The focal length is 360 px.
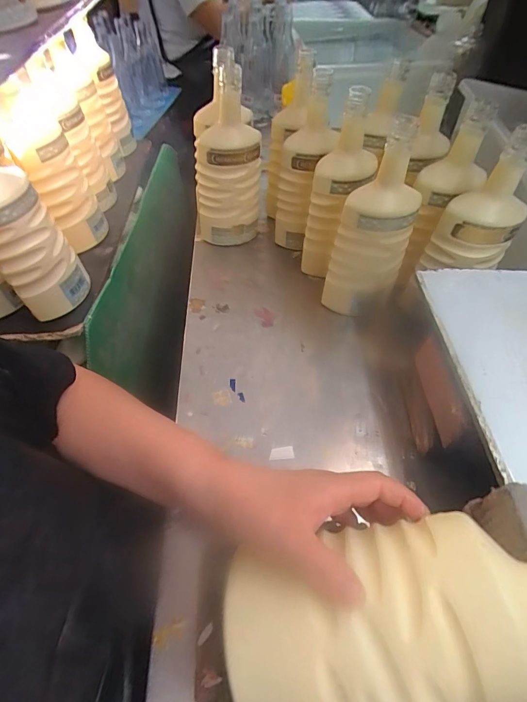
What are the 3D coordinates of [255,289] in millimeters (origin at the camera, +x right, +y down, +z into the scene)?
(-13, -100, 585)

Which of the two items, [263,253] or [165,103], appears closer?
[263,253]

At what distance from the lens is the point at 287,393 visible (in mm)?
475

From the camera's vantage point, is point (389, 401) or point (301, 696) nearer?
point (301, 696)

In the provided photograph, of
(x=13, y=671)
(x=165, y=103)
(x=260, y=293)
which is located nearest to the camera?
(x=13, y=671)

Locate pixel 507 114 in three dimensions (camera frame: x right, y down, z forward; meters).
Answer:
(0.421, -0.409, 0.622)

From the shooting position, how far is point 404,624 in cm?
20.4

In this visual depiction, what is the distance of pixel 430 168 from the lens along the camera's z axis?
497 mm

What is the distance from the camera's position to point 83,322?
1.662ft

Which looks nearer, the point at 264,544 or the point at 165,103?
the point at 264,544

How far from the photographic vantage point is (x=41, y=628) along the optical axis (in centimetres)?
21.3

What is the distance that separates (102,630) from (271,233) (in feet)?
1.989

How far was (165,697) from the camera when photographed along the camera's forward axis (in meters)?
0.293

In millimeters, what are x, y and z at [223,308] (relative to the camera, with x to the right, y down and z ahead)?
(-62, -66, 558)

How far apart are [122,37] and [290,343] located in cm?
96.2

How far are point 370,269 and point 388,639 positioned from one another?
41.6 cm

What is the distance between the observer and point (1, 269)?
43.2cm

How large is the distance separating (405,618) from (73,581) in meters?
0.211

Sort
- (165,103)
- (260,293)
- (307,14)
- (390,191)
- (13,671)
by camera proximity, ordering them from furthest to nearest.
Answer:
(165,103)
(307,14)
(260,293)
(390,191)
(13,671)

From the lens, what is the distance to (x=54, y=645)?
0.706ft

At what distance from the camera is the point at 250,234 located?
645 millimetres

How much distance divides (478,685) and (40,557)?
26.7 centimetres

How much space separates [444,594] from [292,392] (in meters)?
0.289
